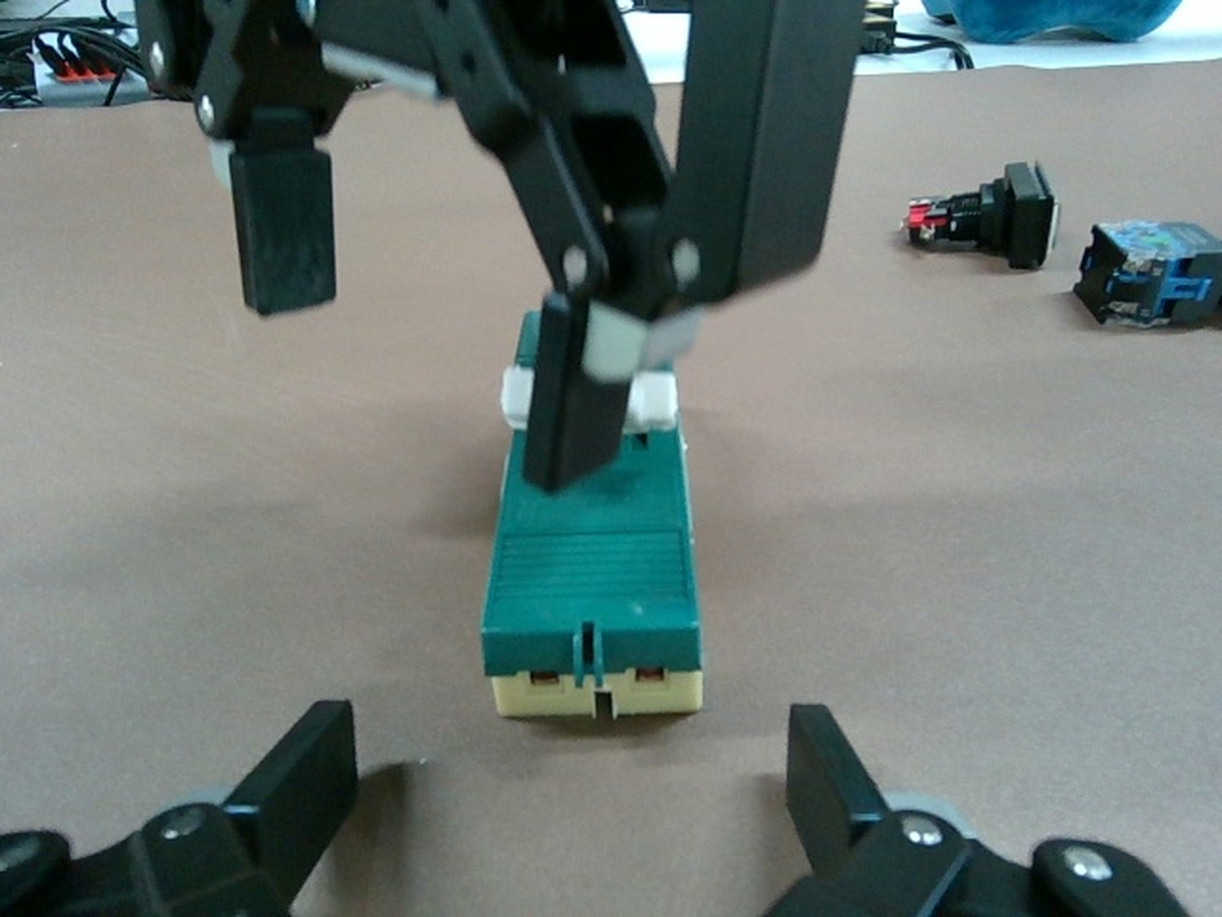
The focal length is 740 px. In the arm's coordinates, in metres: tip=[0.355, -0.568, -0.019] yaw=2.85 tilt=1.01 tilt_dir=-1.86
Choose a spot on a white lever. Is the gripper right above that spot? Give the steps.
White lever: pixel (657, 398)
Going straight down, the gripper lands at: (570, 746)
Error right in the image ≈ 0.022 m
Error up in the image ≈ 0.055 m
Image right, in the arm's axes = (cos(yaw), sin(yaw)) = (cos(2.85), sin(2.85)) = (-0.958, 0.287)
Image up, in the arm's axes = (-sin(yaw), cos(yaw)) = (-0.287, -0.958)
Move = error right × image right + error up × image up = 0.022 × (-0.958, 0.287) + 0.055 × (-0.287, -0.958) = (-0.037, -0.046) m
Target = tip + move = (0.355, -0.568) + (-0.037, -0.046) = (0.318, -0.614) m
Distance to move = √((-0.037)² + (-0.046)²) = 0.059 m
Lined up (within 0.02 m)? 0.059 ≥ 0.02, so no
